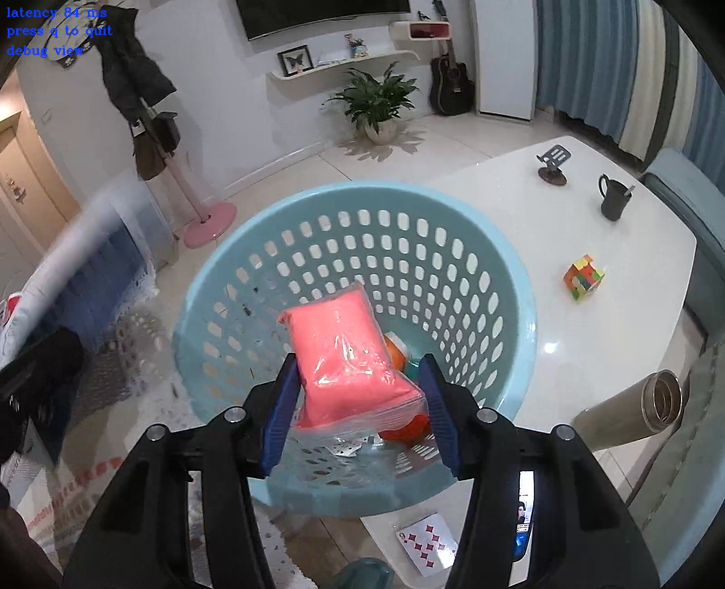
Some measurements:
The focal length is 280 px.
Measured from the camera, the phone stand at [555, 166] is 22.6 inches away.
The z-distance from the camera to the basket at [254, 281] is 10.8 inches.
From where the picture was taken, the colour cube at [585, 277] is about 16.4 inches away.
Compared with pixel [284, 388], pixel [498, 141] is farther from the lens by 56.0 inches.
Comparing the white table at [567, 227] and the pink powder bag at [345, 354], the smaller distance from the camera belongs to the pink powder bag.
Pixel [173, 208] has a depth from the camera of 55.9 inches.
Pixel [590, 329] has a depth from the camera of 14.8 inches.
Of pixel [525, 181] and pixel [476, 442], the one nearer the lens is pixel [476, 442].
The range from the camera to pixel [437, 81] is 64.3 inches.
